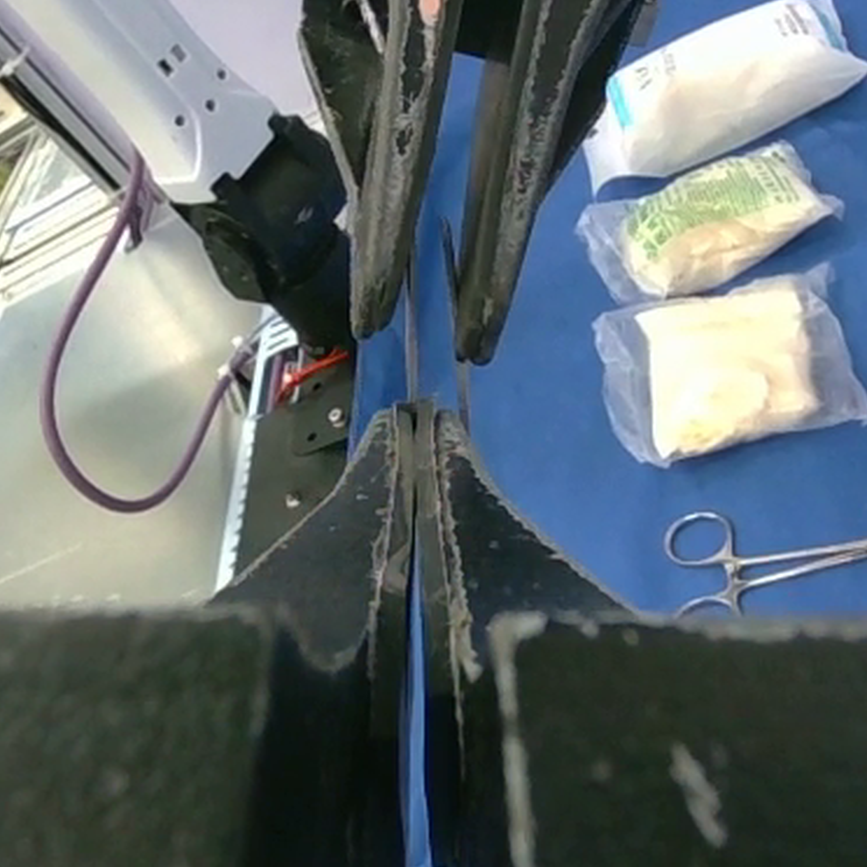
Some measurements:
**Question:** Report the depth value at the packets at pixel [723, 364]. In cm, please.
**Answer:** 44 cm

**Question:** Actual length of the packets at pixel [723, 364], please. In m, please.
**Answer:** 0.11 m

